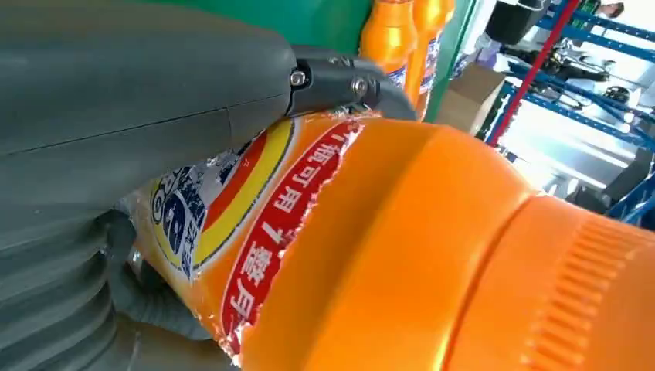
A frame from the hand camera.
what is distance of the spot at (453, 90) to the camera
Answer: Somewhere near 87.7 cm.
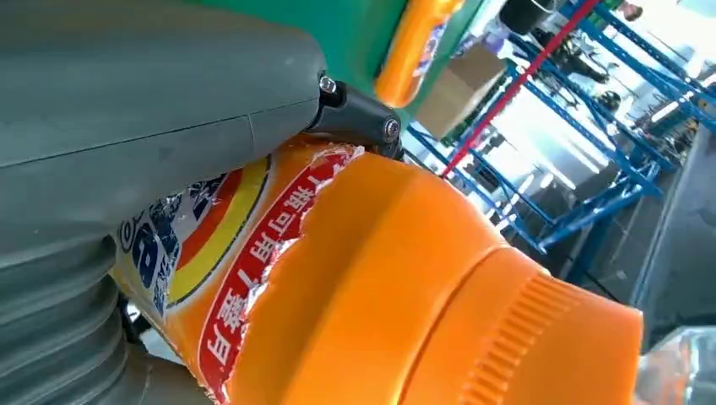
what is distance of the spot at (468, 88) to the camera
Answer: Somewhere near 90.9 cm.
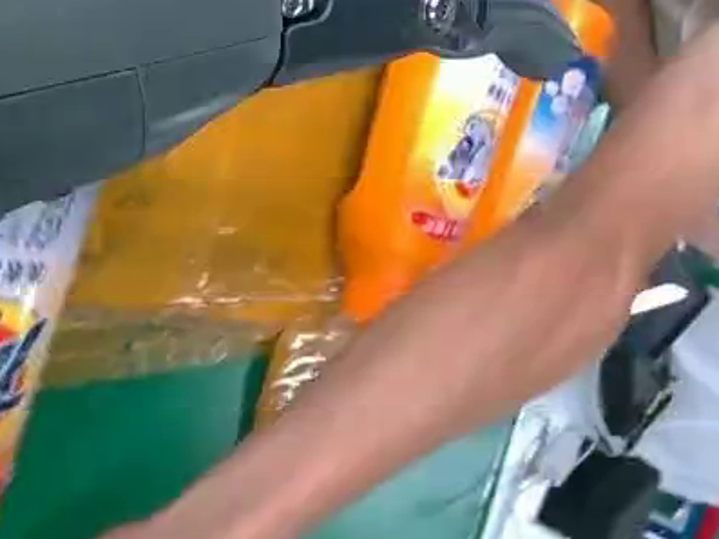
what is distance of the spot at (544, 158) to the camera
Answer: Somewhere near 54.6 cm.
